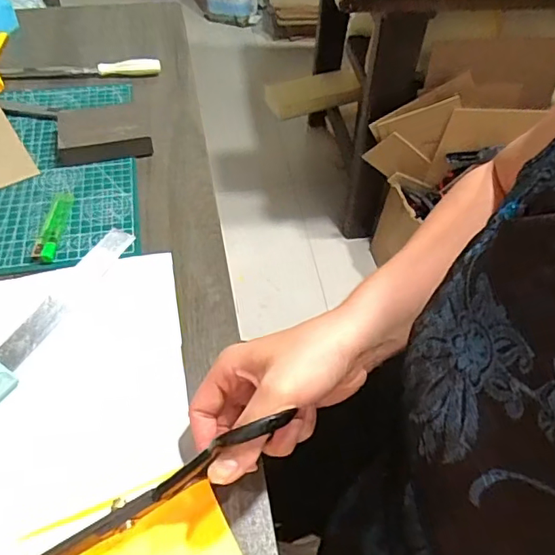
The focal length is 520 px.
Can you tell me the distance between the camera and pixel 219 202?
4.852ft

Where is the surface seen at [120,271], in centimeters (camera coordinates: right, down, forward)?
(-14.3, -0.7, 47.2)

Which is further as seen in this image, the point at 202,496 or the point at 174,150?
the point at 174,150

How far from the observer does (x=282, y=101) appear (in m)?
1.58

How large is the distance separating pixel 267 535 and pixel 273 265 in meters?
1.10

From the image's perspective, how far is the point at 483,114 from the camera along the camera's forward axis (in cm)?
112.4

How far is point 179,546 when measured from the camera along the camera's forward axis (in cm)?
34.4

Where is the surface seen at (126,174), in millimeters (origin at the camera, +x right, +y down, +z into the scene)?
(-163, -113, 556)

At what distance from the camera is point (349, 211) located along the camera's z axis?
1.47 m

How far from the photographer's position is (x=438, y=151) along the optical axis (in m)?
1.19

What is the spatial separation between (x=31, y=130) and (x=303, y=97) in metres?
1.11

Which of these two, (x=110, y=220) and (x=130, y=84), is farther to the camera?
(x=130, y=84)

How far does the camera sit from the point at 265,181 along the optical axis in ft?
5.68

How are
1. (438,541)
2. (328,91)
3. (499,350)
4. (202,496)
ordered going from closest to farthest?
1. (499,350)
2. (438,541)
3. (202,496)
4. (328,91)

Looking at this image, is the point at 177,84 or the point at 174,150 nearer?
the point at 174,150

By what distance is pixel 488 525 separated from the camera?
0.826 feet

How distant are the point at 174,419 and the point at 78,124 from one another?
34.1 cm

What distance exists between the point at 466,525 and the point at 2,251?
43.4 cm

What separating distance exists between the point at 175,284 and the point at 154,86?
1.126 feet

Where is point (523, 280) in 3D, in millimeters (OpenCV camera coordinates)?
(111, 0, 240)

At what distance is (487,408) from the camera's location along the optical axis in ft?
0.85

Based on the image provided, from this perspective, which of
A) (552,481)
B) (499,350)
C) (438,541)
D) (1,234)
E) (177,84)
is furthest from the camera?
(177,84)

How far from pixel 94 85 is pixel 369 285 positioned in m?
0.48
